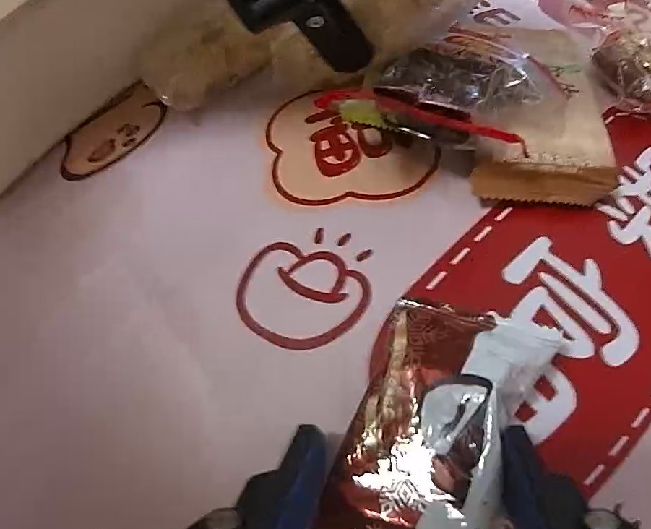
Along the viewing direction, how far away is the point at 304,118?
19.3 centimeters
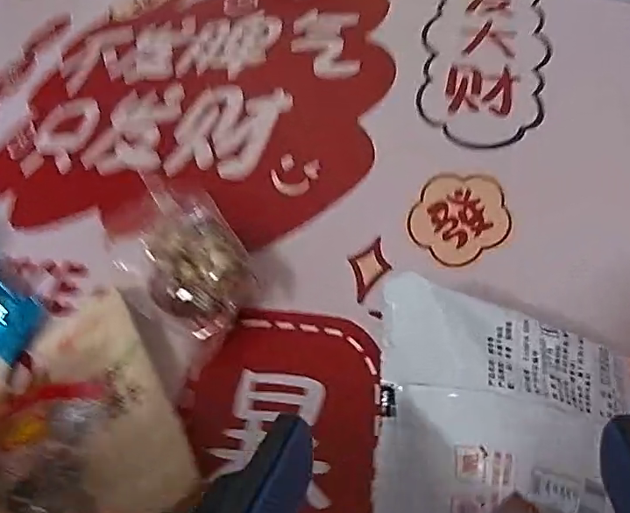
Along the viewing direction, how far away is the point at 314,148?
29.8 centimeters
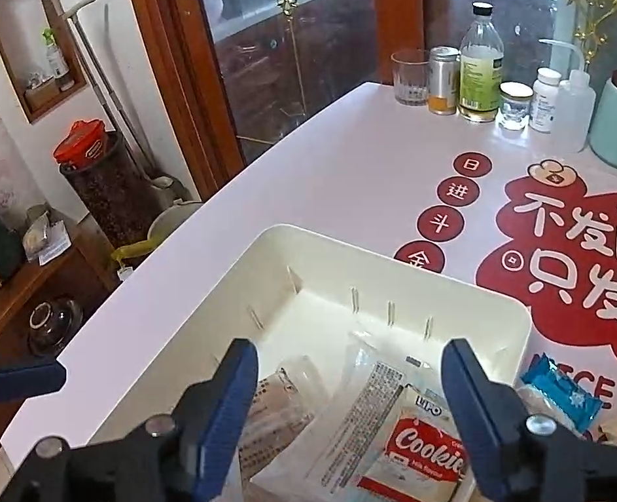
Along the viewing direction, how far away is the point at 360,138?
60.9 centimeters
